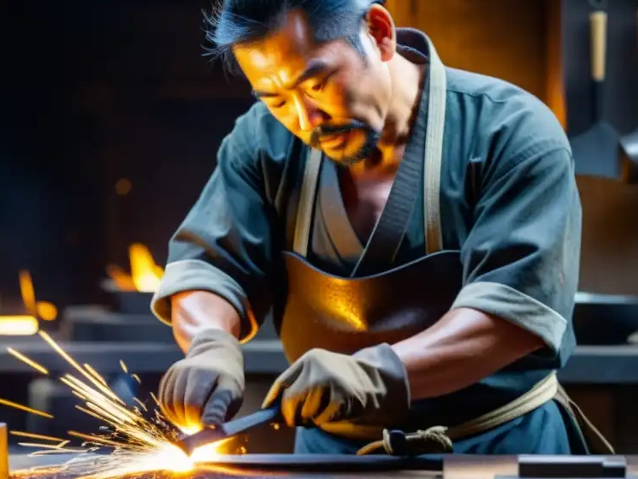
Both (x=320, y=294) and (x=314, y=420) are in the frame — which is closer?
(x=314, y=420)

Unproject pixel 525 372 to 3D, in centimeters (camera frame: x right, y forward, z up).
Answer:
(44, 237, -28)

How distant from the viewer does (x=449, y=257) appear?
7.59ft

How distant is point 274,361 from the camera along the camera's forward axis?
13.7 ft

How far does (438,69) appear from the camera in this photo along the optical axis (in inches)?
95.7

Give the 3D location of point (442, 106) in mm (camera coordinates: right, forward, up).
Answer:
(262, 2376, 282)

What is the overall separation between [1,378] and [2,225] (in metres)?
2.36

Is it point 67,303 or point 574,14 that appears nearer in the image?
point 574,14

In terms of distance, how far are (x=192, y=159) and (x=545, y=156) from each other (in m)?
5.41

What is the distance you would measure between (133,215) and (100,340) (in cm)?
306

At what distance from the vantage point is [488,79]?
2.45 metres

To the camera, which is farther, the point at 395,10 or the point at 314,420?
the point at 395,10

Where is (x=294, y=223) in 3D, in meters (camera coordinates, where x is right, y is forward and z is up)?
(-0.05, 2.48, 0.04)

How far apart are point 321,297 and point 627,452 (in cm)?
238

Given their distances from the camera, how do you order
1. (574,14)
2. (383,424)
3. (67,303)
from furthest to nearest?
(67,303) > (574,14) > (383,424)

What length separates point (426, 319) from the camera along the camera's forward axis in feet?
7.73

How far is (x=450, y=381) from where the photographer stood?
2.13 metres

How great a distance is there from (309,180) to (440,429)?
2.04 ft

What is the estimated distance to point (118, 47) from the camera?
7.38 meters

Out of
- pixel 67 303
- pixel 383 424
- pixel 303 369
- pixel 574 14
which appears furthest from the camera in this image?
pixel 67 303

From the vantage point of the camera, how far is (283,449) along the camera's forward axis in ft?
13.8

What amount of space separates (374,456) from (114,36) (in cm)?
568

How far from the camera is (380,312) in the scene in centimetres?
237
